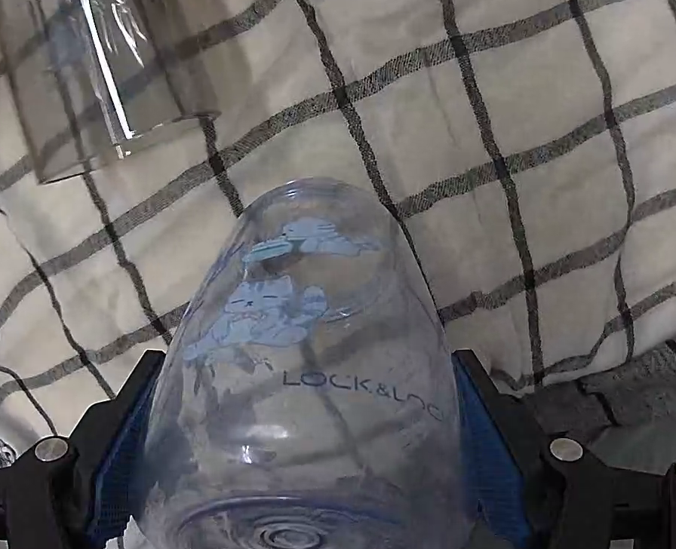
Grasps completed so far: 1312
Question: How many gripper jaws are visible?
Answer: There are two gripper jaws.

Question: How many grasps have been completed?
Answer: 1312 grasps

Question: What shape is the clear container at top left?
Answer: It is roughly cylindrical.

Question: Compute the depth of point x=128, y=443 in camera coordinates. Tell me briefly.
Answer: By my estimate, point x=128, y=443 is 3.2 in from the camera.

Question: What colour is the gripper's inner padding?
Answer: Blue

